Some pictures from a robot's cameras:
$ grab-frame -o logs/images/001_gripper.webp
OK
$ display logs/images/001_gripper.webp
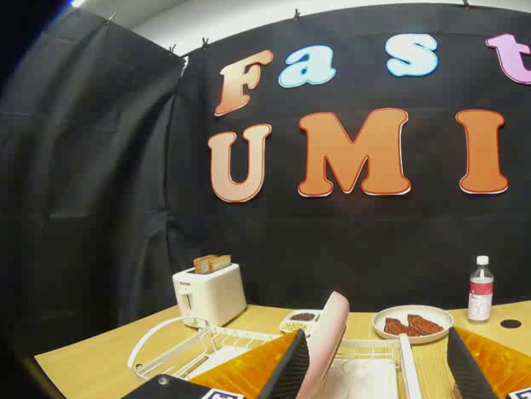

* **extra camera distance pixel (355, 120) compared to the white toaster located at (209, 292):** 171 millimeters.
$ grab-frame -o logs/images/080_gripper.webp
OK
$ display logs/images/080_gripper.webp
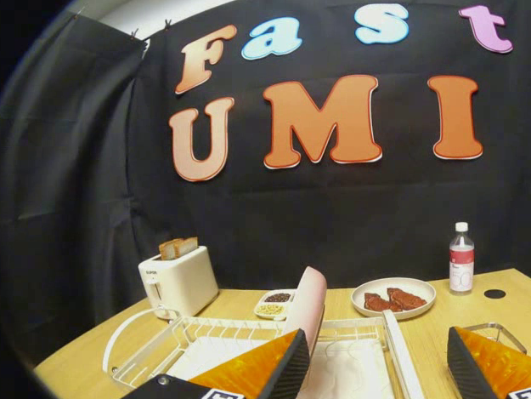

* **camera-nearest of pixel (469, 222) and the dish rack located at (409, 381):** The dish rack located at (409, 381).
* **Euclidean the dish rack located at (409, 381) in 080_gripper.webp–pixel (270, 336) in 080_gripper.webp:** 362 millimeters.
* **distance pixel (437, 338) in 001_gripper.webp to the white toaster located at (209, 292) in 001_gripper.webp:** 533 millimeters.
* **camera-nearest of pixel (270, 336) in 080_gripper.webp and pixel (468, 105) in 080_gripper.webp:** Pixel (270, 336) in 080_gripper.webp.
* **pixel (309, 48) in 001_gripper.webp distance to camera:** 931 millimeters.
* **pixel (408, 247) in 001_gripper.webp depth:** 708 millimeters.
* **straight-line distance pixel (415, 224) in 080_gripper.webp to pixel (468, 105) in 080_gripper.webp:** 448 millimeters.
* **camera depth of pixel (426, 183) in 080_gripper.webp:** 669 millimeters.
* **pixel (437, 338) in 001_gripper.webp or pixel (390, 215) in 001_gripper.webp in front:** Pixel (437, 338) in 001_gripper.webp.
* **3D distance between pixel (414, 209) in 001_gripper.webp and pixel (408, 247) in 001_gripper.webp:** 131 millimeters.
